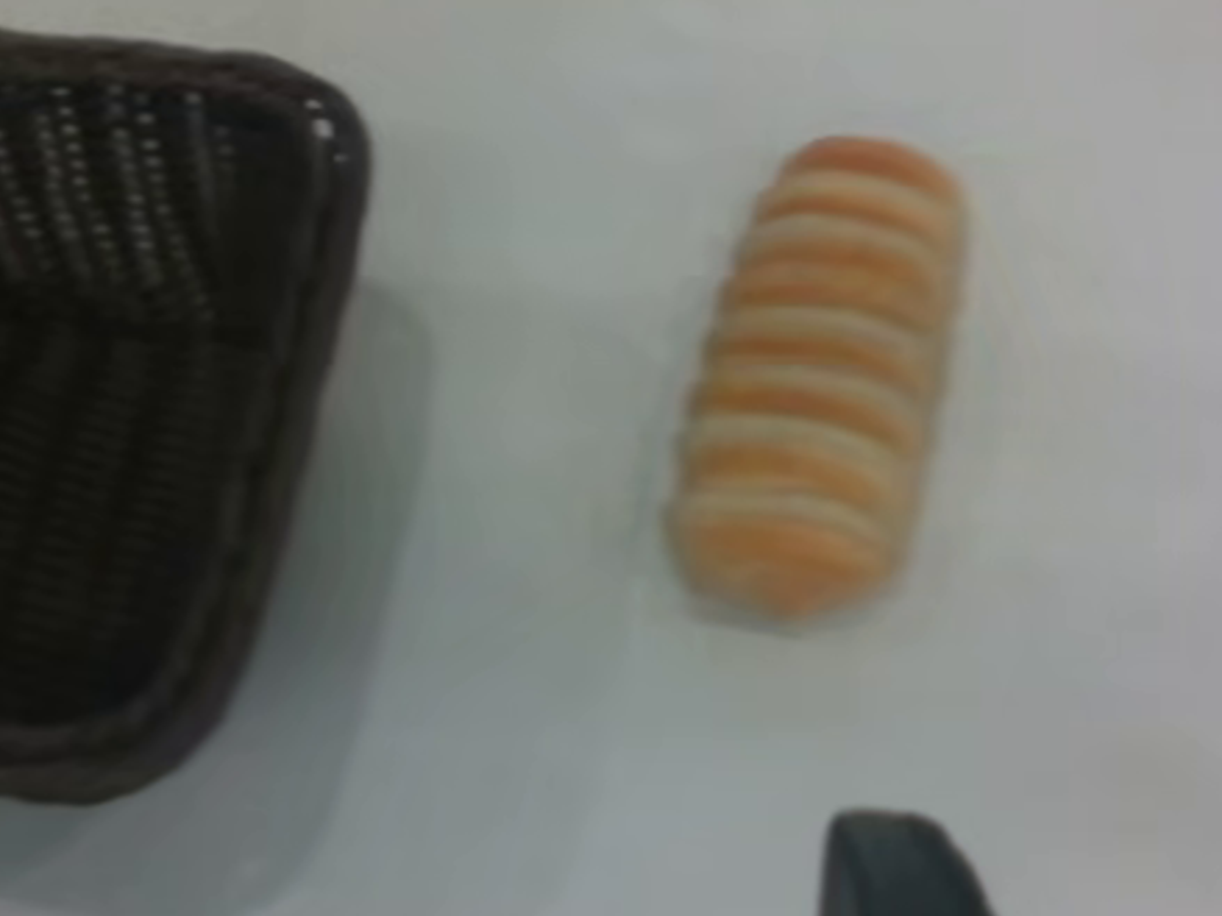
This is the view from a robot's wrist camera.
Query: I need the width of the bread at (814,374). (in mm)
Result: roughly 63 mm
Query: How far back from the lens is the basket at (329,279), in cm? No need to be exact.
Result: roughly 40 cm
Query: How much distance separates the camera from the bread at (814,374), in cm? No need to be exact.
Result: roughly 44 cm
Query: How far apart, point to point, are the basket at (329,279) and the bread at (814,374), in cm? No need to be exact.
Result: roughly 13 cm
